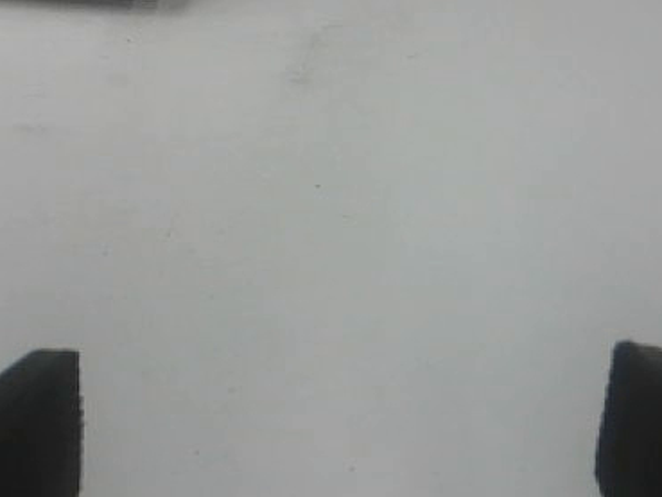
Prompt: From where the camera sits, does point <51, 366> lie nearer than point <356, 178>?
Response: yep

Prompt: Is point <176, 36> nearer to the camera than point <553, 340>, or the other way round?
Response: point <553, 340>

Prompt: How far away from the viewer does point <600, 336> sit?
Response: 16.0 inches

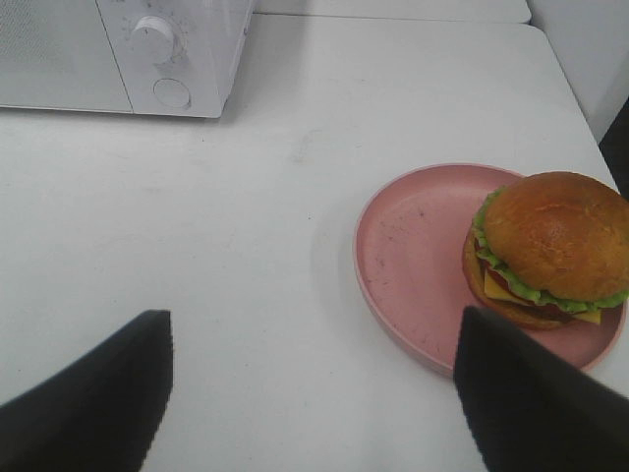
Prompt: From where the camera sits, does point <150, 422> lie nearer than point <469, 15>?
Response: yep

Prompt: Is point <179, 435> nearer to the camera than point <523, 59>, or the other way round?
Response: point <179, 435>

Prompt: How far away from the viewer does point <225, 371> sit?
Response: 14.2 inches

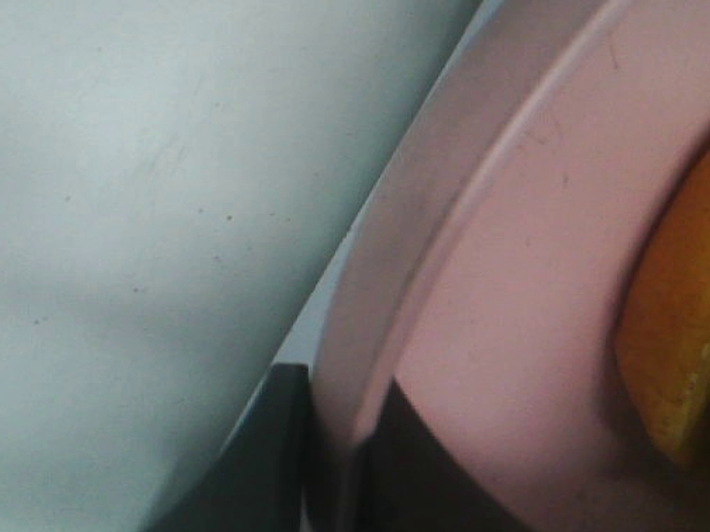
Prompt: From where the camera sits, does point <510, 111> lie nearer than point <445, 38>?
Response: yep

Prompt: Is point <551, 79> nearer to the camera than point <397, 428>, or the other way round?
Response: point <551, 79>

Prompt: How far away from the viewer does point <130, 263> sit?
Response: 7.6 inches

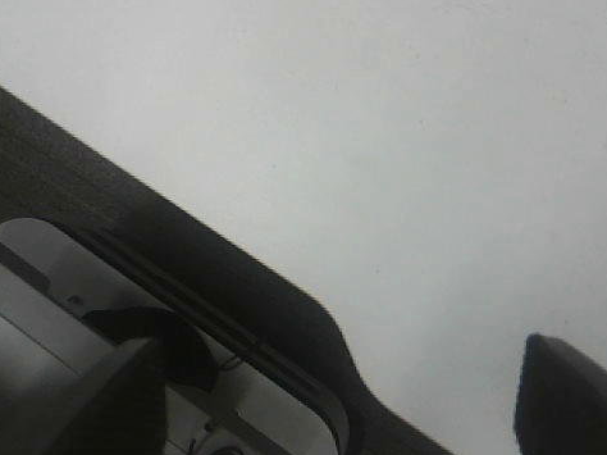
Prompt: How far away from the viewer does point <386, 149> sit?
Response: 12.6 inches

